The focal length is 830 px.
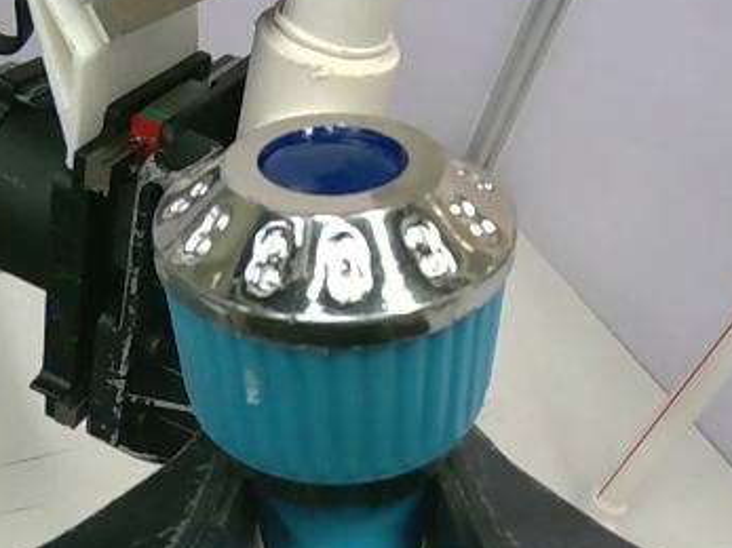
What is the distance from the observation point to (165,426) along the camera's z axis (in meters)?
0.243

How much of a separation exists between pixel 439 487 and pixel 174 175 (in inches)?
4.68

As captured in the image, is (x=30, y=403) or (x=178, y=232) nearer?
(x=178, y=232)

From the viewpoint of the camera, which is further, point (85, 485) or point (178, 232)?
point (85, 485)

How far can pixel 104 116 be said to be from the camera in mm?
198

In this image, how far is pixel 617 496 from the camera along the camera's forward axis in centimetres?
68.6

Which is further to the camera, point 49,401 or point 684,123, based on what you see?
point 684,123

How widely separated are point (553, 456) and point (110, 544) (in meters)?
0.729

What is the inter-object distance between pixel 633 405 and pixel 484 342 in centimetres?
81.1

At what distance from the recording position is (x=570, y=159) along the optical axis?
0.960 m

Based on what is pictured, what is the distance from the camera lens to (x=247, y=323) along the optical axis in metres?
0.088

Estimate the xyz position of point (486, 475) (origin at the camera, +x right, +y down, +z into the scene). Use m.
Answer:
(0.015, 0.025, 0.100)

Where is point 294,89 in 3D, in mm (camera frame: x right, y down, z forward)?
(-16, -40, 183)

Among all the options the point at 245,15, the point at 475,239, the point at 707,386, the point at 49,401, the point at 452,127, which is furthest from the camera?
the point at 452,127

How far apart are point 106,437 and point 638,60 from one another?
30.21 inches

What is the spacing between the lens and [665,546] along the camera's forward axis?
718 millimetres

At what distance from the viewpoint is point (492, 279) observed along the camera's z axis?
3.66 inches

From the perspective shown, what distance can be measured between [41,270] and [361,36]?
4.04 inches

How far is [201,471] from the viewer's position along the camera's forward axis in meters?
0.101

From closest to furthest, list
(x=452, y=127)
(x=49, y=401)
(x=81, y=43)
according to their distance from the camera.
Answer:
1. (x=81, y=43)
2. (x=49, y=401)
3. (x=452, y=127)

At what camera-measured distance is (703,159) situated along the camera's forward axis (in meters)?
0.811

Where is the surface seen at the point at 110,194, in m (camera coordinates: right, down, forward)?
(-0.060, -0.019, 0.195)

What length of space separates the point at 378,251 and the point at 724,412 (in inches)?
32.61
